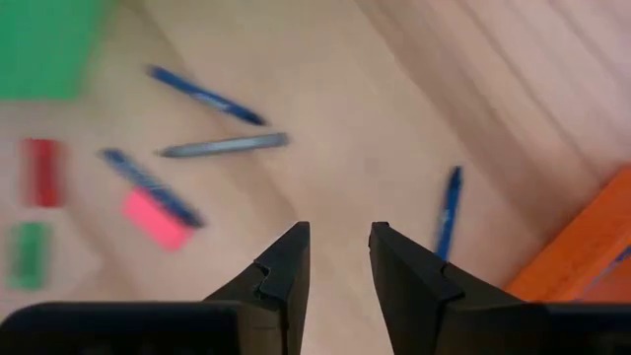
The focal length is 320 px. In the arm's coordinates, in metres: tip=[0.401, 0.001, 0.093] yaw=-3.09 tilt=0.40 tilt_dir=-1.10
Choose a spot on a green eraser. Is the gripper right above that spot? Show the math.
Green eraser: pixel (29, 253)
Where the gripper would land: (355, 209)
Error right in the picture ≈ -0.238 m
Error up in the picture ≈ -0.036 m
Picture right, in the arm's axes = (cos(yaw), sin(yaw)) = (cos(-3.09), sin(-3.09)) = (-0.999, -0.052)
Picture up, in the arm's axes = (-sin(yaw), cos(yaw)) = (0.052, -0.999)
Move = error right × picture right + error up × picture up = -0.238 × (-0.999, -0.052) + (-0.036) × (0.052, -0.999) = (0.236, 0.048) m
Target = tip + move = (0.401, 0.001) + (0.236, 0.048) = (0.637, 0.049) m
Distance to move = √(0.236² + 0.048²) = 0.241 m
Lined up (within 0.02 m)? 0.241 ≥ 0.02, so no
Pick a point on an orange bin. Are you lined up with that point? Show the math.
Orange bin: pixel (582, 246)
Where the gripper would land: (355, 209)
Error right in the picture ≈ 0.115 m
Error up in the picture ≈ -0.015 m
Picture right, in the arm's axes = (cos(yaw), sin(yaw)) = (cos(-3.09), sin(-3.09)) = (-0.999, -0.052)
Picture up, in the arm's axes = (-sin(yaw), cos(yaw)) = (0.052, -0.999)
Move = error right × picture right + error up × picture up = 0.115 × (-0.999, -0.052) + (-0.015) × (0.052, -0.999) = (-0.116, 0.009) m
Target = tip + move = (0.401, 0.001) + (-0.116, 0.009) = (0.285, 0.010) m
Distance to move = √((-0.116)² + 0.009²) = 0.116 m
Lined up (within 0.02 m)? 0.116 ≥ 0.02, so no
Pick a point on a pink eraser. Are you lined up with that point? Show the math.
Pink eraser: pixel (156, 219)
Where the gripper would land: (355, 209)
Error right in the picture ≈ -0.137 m
Error up in the picture ≈ -0.009 m
Picture right, in the arm's axes = (cos(yaw), sin(yaw)) = (cos(-3.09), sin(-3.09)) = (-0.999, -0.052)
Picture up, in the arm's axes = (-sin(yaw), cos(yaw)) = (0.052, -0.999)
Move = error right × picture right + error up × picture up = -0.137 × (-0.999, -0.052) + (-0.009) × (0.052, -0.999) = (0.136, 0.016) m
Target = tip + move = (0.401, 0.001) + (0.136, 0.016) = (0.537, 0.017) m
Distance to move = √(0.136² + 0.016²) = 0.137 m
Lined up (within 0.02 m)? 0.137 ≥ 0.02, so no
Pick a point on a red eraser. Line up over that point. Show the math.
Red eraser: pixel (41, 173)
Where the gripper would land: (355, 209)
Error right in the picture ≈ -0.224 m
Error up in the picture ≈ 0.024 m
Picture right, in the arm's axes = (cos(yaw), sin(yaw)) = (cos(-3.09), sin(-3.09)) = (-0.999, -0.052)
Picture up, in the arm's axes = (-sin(yaw), cos(yaw)) = (0.052, -0.999)
Move = error right × picture right + error up × picture up = -0.224 × (-0.999, -0.052) + 0.024 × (0.052, -0.999) = (0.225, -0.012) m
Target = tip + move = (0.401, 0.001) + (0.225, -0.012) = (0.626, -0.011) m
Distance to move = √(0.225² + (-0.012)²) = 0.225 m
Already lined up (within 0.02 m)? 0.225 ≥ 0.02, so no
